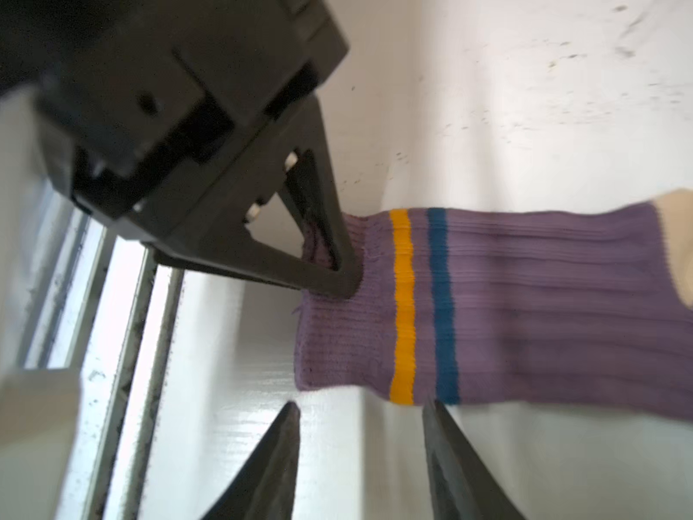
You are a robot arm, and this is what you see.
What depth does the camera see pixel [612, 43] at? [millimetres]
170 mm
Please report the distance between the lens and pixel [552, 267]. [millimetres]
137 mm
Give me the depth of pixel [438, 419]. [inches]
3.3 in
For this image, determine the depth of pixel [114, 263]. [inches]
6.9 in
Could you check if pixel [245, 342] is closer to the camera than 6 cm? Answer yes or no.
no
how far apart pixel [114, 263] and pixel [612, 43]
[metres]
0.325 m
